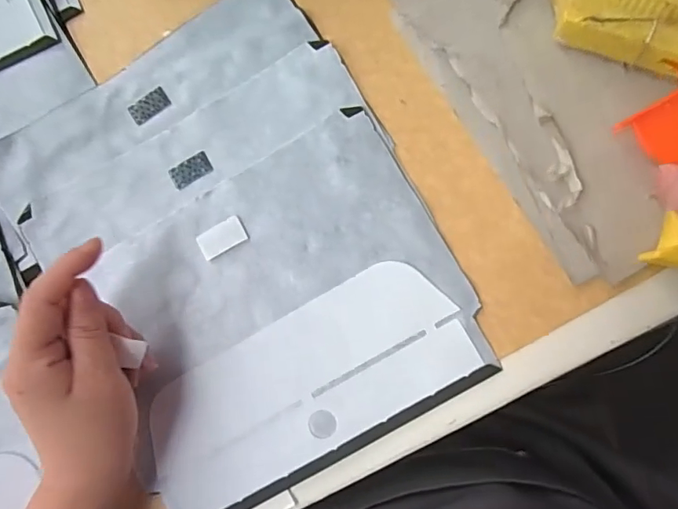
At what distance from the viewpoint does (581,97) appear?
0.329 meters

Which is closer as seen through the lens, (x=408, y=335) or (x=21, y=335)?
(x=21, y=335)

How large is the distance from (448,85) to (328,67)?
81mm

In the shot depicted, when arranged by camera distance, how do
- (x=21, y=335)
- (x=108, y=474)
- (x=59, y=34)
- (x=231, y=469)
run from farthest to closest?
(x=59, y=34)
(x=231, y=469)
(x=108, y=474)
(x=21, y=335)

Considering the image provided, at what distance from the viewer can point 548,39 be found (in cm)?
33.5

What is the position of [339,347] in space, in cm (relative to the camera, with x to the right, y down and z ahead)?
(0.0, 6.1, 32.9)

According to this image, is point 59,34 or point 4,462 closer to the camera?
point 4,462

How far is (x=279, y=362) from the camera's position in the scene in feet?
1.083

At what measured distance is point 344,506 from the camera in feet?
1.083

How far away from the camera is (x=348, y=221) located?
0.334 metres

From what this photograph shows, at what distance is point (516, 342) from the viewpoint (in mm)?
323

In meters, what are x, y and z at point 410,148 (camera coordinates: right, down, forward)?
(0.047, -0.070, 0.340)

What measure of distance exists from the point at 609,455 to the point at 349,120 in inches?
12.07

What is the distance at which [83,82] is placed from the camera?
370 mm

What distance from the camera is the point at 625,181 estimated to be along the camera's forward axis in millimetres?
323

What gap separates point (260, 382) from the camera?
330 millimetres

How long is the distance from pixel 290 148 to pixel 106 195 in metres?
0.135

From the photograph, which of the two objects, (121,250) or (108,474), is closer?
(108,474)

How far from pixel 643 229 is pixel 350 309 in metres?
0.189

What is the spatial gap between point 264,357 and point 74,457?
0.404ft

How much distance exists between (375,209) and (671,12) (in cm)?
19.7

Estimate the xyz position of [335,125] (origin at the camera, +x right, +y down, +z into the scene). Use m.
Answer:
(-0.003, -0.086, 0.341)

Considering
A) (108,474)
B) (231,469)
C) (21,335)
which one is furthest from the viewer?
(231,469)
